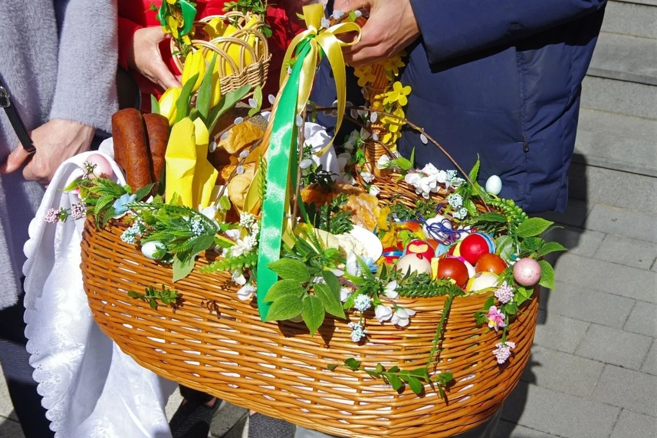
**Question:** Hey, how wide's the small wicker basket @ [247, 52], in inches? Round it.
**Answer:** 6 inches.

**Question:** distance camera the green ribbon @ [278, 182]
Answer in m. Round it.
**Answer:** 1.20 metres.

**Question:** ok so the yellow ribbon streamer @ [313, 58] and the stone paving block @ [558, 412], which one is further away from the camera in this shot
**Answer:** The stone paving block.

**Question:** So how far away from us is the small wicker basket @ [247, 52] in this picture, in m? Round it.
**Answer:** 1.55 metres.

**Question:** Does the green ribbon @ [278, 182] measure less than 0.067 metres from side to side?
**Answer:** Yes.

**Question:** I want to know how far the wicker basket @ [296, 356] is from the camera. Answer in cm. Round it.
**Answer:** 121 centimetres.

